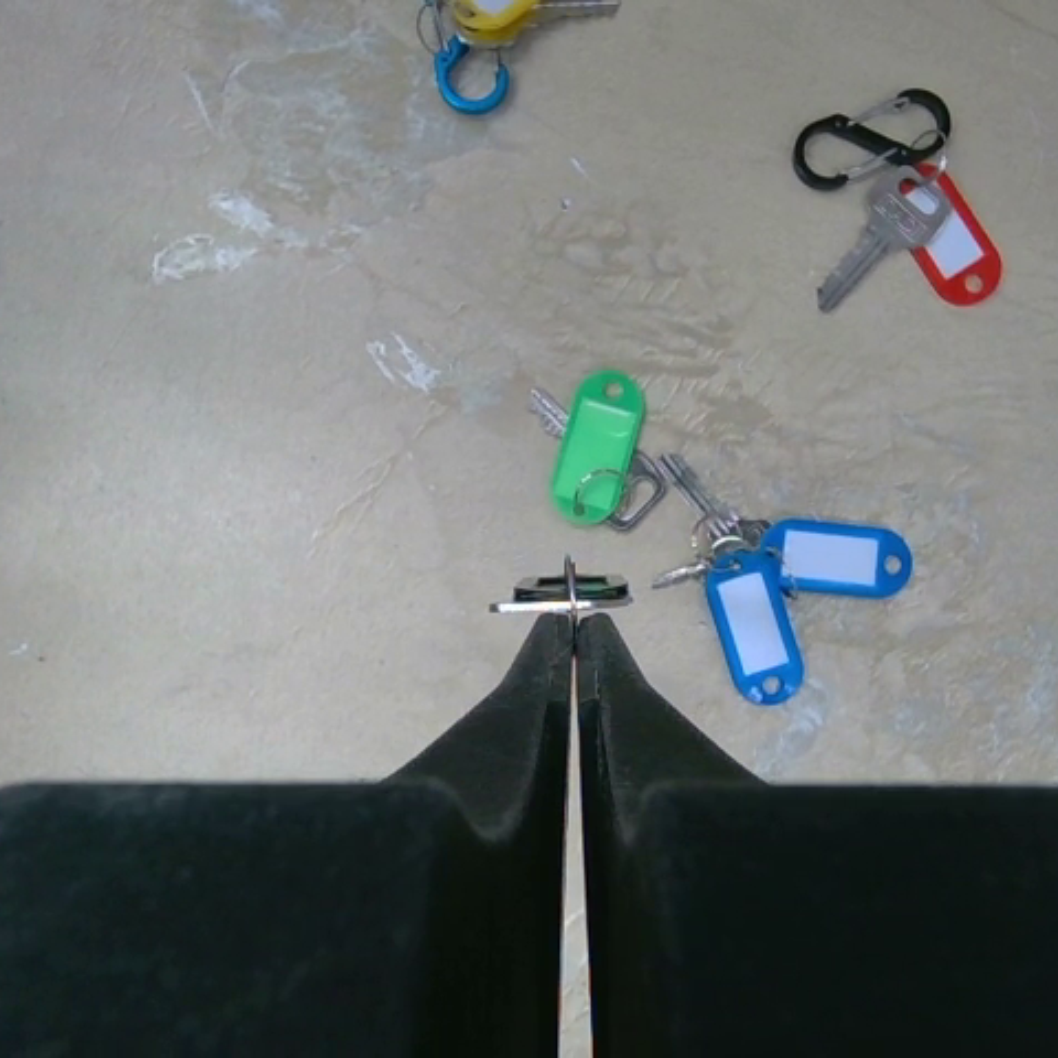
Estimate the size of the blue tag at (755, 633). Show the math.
Physical span ≈ 5.0 cm
Edges: (734, 551), (775, 705)
Span in pixels = sqrt((775 - 734)^2 + (705 - 551)^2) = 159 px
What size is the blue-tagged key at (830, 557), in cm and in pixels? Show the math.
Physical span ≈ 4.4 cm
Edges: (773, 553), (911, 564)
Span in pixels = sqrt((911 - 773)^2 + (564 - 553)^2) = 138 px
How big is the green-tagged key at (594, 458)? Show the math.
Physical span ≈ 4.8 cm
Edges: (577, 520), (618, 373)
Span in pixels = sqrt((618 - 577)^2 + (520 - 373)^2) = 153 px
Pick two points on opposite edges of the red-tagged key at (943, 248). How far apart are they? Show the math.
Physical span ≈ 2.2 cm
Edges: (920, 264), (979, 225)
Span in pixels = sqrt((979 - 920)^2 + (264 - 225)^2) = 71 px
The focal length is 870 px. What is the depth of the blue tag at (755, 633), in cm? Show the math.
Distance = focal length * physical span / span in pixels = 870 * 5.0 / 159 = 27.4 cm
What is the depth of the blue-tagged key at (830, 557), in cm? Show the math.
Distance = focal length * physical span / span in pixels = 870 * 4.4 / 138 = 27.7 cm
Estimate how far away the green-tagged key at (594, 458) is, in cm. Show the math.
Distance = focal length * physical span / span in pixels = 870 * 4.8 / 153 = 27.3 cm
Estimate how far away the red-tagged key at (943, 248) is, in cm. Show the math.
Distance = focal length * physical span / span in pixels = 870 * 2.2 / 71 = 27.0 cm
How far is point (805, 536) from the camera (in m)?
0.268
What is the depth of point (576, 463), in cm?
26.8
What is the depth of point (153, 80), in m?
0.275
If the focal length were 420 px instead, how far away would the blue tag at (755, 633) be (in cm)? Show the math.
Distance = focal length * physical span / span in pixels = 420 * 5.0 / 159 = 13.2 cm
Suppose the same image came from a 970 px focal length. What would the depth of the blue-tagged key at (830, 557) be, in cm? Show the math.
Distance = focal length * physical span / span in pixels = 970 * 4.4 / 138 = 30.9 cm
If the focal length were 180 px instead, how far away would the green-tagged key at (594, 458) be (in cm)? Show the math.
Distance = focal length * physical span / span in pixels = 180 * 4.8 / 153 = 5.6 cm
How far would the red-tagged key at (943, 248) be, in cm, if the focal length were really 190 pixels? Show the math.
Distance = focal length * physical span / span in pixels = 190 * 2.2 / 71 = 5.9 cm
